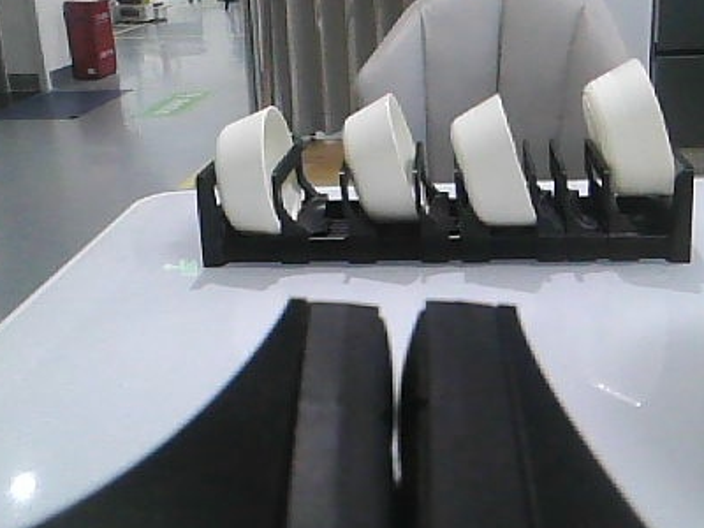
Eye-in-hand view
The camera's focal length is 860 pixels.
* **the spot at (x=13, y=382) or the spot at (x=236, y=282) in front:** The spot at (x=13, y=382)
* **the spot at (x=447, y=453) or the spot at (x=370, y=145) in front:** The spot at (x=447, y=453)
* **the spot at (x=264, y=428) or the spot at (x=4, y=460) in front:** The spot at (x=264, y=428)
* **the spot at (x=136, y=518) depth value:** 8.1 cm
